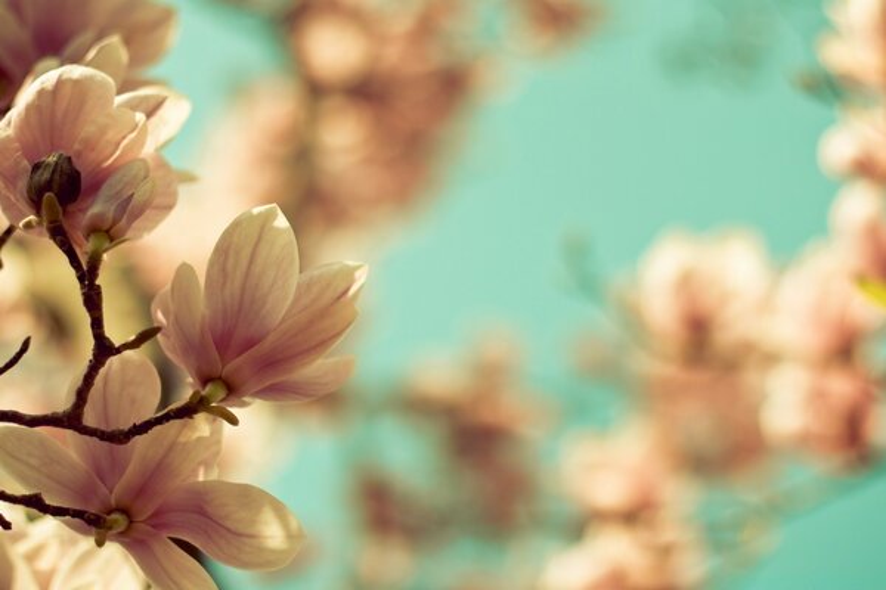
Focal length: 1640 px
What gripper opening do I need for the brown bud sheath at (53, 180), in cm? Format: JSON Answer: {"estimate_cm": 1.9}
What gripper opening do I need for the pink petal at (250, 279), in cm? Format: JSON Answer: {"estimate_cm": 3.3}
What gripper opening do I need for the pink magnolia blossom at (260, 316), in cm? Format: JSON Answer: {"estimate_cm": 7.5}
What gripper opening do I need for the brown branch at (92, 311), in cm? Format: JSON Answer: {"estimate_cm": 0.6}
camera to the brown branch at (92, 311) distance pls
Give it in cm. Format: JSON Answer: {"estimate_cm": 59.0}
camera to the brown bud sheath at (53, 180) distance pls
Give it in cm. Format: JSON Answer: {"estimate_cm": 59.9}
